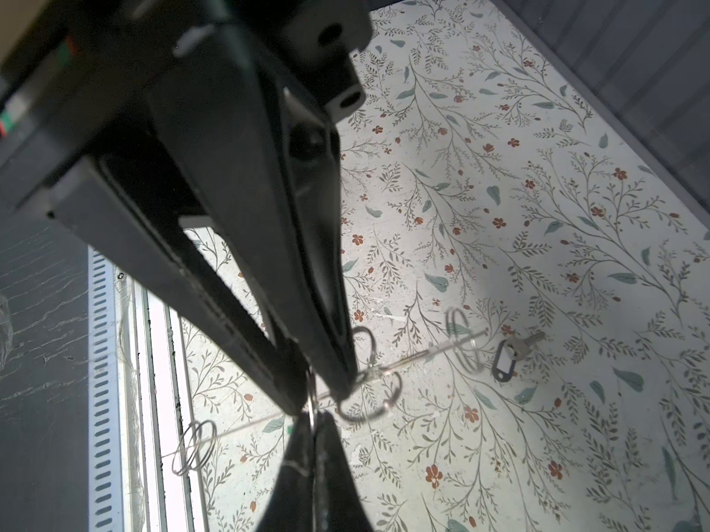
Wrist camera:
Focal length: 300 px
What's the range from the camera to the spot at pixel x=47, y=98, in centimeters? Just the number.
5.3
What's the range from the camera to the spot at pixel x=39, y=499, in centimeters? Just the number.
30.8
What's the range from the camera to the spot at pixel x=413, y=375, in centimeters? Just the number.
37.8
What's the range from the camera to the spot at pixel x=115, y=213, in centimeters? Just the number.
6.0
What's the range from the camera to the spot at pixel x=624, y=373, in centimeters? Just the number.
39.0
What's the range from the camera to the spot at pixel x=541, y=178, in centimeters? Just the number.
48.2
Is the spot at pixel x=52, y=265 more than 20 cm from where the picture was taken? (Y/N)
Y.
